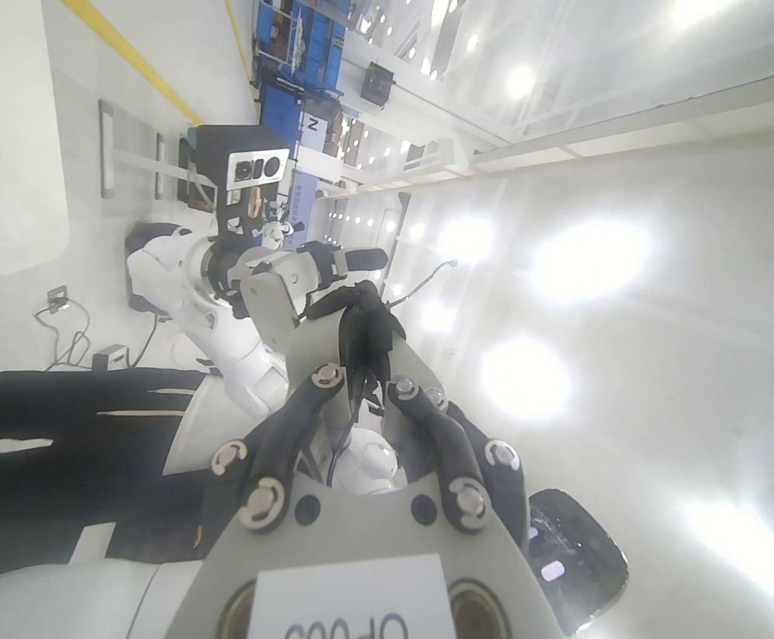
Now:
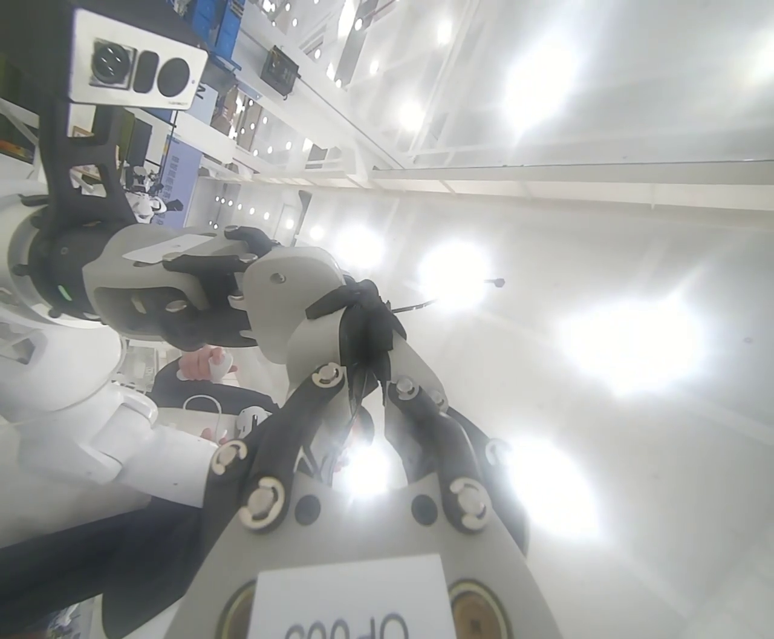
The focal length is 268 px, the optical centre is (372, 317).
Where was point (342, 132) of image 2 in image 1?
[439, 123]
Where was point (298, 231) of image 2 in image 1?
[399, 232]
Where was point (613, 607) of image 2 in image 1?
out of view
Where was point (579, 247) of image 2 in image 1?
out of view
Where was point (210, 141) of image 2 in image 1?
[323, 166]
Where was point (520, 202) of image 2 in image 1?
[691, 148]
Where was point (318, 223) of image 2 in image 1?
[418, 221]
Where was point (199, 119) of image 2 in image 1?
[314, 149]
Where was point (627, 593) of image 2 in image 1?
out of view
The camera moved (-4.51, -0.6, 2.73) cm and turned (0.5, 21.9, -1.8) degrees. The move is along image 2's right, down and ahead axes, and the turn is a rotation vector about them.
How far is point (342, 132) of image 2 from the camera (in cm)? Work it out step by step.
Same point in image 1: (439, 123)
Lens distortion: small
Without the rotation = (439, 123) rotated by (-0.5, -21.9, 1.8) degrees = (341, 132)
Disparity in x = 341 - 342 = -1 px, too small to triangulate
Depth ~ 513.9 cm
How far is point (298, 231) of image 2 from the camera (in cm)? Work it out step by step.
Same point in image 1: (399, 232)
Lens distortion: small
Without the rotation = (399, 232) rotated by (-0.5, -21.9, 1.8) degrees = (297, 231)
Disparity in x = 297 - 298 = -1 px, too small to triangulate
Depth ~ 688.9 cm
